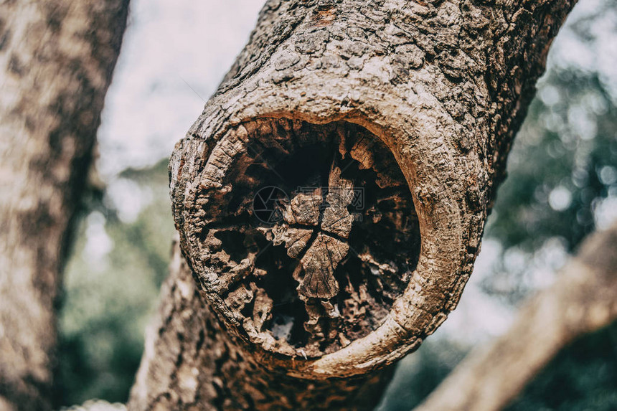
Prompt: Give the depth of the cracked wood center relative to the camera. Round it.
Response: About 27 centimeters.

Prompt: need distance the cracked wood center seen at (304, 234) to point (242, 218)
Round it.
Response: About 4 centimeters.

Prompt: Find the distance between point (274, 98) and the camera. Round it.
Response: About 24 centimeters.

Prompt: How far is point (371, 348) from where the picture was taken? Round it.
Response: About 27 centimeters.

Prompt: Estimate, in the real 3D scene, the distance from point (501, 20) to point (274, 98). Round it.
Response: About 14 centimeters.

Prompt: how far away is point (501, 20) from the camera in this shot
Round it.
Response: About 27 centimeters.

